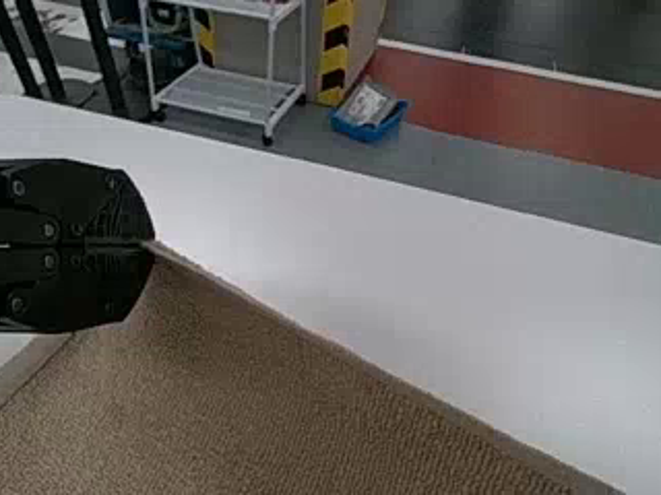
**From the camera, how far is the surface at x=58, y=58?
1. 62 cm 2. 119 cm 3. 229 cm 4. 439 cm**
3. 229 cm

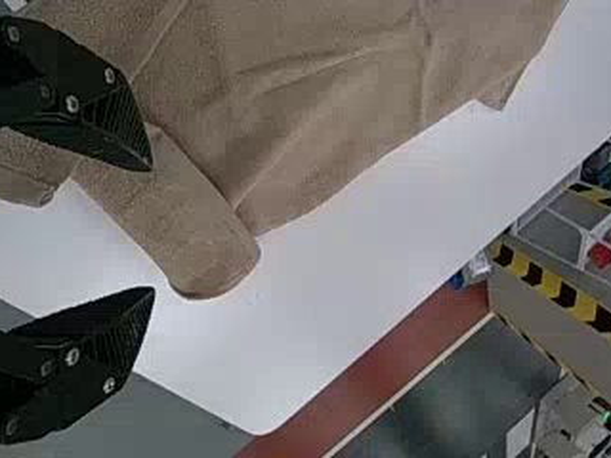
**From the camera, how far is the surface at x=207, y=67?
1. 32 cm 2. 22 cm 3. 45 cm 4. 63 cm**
1. 32 cm

